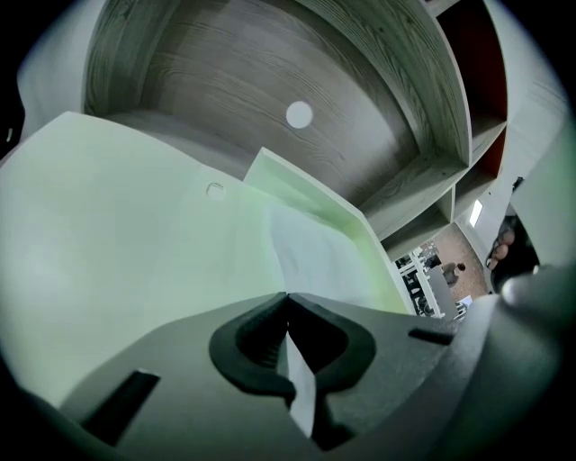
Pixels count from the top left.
[request] Is it the spot at <388, 138> or the spot at <355, 196> that's farther from the camera? Return JSON.
[reply] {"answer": "spot at <355, 196>"}
[request] What depth would a depth sensor at the camera report for the spot at <389, 172>, in centimetres? Return JSON.
[reply] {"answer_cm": 30.4}
[request] Could you estimate how far the spot at <265, 128> is from the camera, in centimetres? Return JSON.
[reply] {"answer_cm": 22.0}
[request] How far back from the lens is the spot at <330, 166>, in centimetres? Return JSON.
[reply] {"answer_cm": 29.1}
[request] Distance of the spot at <369, 144> from the lens, in centimetres? Return JSON.
[reply] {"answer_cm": 25.0}
[request] what is distance of the spot at <242, 137> to the camera
Answer in centimetres. Return JSON.
[reply] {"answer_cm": 22.7}
